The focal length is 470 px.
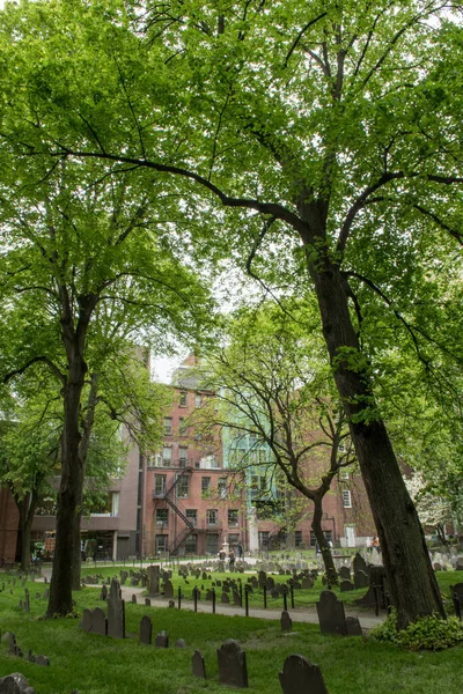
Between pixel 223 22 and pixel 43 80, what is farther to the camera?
pixel 223 22

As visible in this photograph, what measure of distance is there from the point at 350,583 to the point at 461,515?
781 inches

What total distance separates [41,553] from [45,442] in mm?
16355

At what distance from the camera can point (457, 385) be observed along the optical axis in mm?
10594

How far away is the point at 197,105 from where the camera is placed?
761 cm

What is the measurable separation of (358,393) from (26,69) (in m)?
7.58

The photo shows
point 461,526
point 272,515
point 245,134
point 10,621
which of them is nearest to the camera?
point 245,134

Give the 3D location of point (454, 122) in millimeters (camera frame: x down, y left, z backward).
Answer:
(-3740, -3701, -7738)

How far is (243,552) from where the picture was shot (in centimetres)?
4206

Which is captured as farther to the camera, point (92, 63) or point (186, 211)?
point (186, 211)

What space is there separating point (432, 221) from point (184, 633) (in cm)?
1035

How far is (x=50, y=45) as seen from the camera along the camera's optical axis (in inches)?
341

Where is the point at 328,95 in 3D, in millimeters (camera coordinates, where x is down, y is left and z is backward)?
(-4813, -1848, -8906)

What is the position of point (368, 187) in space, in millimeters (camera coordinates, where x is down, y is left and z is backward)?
(-3219, -2774, -9422)

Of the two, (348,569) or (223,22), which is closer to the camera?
(223,22)

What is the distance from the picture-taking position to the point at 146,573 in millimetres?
23219

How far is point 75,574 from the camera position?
17.9 m

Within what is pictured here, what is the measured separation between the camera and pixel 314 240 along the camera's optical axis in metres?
9.28

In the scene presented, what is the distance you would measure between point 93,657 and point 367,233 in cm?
922

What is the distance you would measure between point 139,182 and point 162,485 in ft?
124

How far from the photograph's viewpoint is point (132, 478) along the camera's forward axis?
41625 mm

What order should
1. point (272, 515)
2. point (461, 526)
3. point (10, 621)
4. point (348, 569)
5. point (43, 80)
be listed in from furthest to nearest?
point (461, 526), point (272, 515), point (348, 569), point (10, 621), point (43, 80)

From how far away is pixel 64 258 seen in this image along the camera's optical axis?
11977 mm
